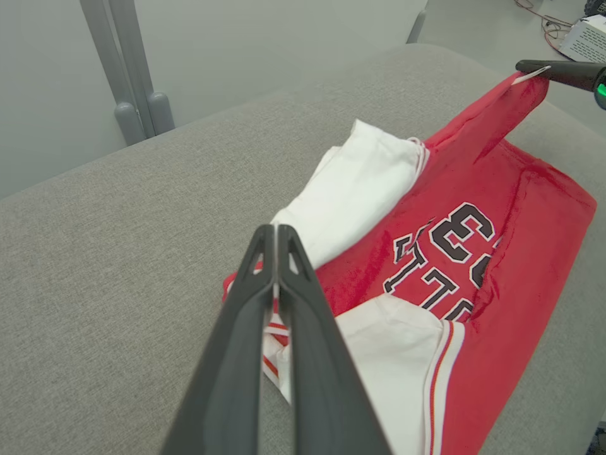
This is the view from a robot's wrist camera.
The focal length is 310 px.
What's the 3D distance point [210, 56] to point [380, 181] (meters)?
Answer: Approximately 0.60 m.
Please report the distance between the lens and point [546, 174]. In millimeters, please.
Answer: The depth is 400 mm.
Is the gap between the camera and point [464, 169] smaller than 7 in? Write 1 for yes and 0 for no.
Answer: 0
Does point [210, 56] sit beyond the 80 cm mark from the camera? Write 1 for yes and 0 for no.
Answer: 0
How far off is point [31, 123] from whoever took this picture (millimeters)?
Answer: I'd estimate 458 mm.
